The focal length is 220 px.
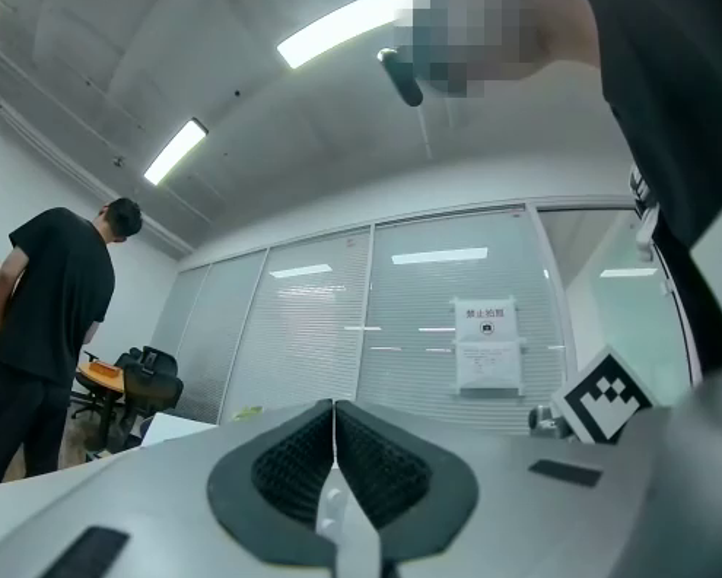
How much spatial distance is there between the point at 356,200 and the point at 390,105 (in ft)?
2.936

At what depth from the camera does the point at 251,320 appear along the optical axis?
1.458m

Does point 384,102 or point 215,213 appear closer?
point 384,102

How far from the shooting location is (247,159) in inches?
78.15

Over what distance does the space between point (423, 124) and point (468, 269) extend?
103.9 cm

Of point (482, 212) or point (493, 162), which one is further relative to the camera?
point (493, 162)

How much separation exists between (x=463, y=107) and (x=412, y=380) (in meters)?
1.983

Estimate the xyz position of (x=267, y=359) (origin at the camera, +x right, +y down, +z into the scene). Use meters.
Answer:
(-0.576, 0.448, 1.263)

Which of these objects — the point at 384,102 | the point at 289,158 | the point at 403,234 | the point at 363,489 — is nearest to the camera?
the point at 363,489

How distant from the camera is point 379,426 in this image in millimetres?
82

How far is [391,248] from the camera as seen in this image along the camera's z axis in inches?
47.69

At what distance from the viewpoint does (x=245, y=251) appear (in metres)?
1.833

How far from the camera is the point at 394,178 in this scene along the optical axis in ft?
4.857

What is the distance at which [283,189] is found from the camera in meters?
2.052

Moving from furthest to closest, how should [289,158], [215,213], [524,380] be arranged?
[215,213], [289,158], [524,380]

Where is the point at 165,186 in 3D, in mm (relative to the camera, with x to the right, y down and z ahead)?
(-2171, -1182, 1778)

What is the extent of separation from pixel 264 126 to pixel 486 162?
1.904m

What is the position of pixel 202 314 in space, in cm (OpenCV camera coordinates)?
(-150.5, 25.1, 177.3)

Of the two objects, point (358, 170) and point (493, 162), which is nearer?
point (493, 162)

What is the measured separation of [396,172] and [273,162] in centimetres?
137.6

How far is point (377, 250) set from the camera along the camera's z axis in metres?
1.244

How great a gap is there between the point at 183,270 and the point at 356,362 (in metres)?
2.743

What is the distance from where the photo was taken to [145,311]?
203.0 centimetres
